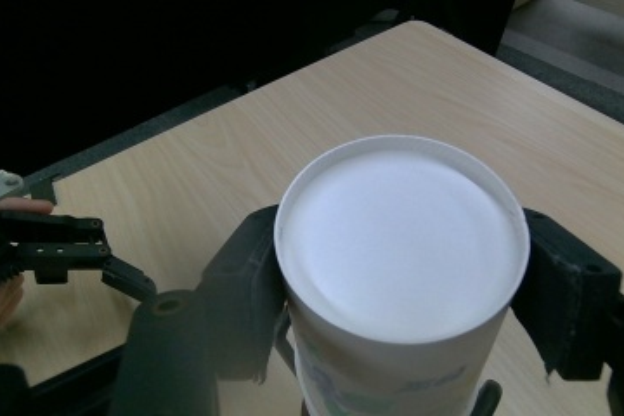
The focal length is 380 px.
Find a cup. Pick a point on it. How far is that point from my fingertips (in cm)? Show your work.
Where the fingertips would meet: at (391, 229), depth ~ 11.2 cm
Cup: at (401, 229), depth ~ 8.3 cm
Forward = object depth - fingertip depth = 8.3 - 11.2 = -2.9 cm
Right of the fingertips ~ 0.0 cm
Down from the fingertips ~ -0.2 cm
Total distance = sqrt(forward**2 + right**2 + down**2) = sqrt((-2.9)**2 + 0.0**2 + (-0.2)**2) = 2.9 cm
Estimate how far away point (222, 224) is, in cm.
34.9
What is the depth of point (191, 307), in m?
0.064
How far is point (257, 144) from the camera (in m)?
0.413
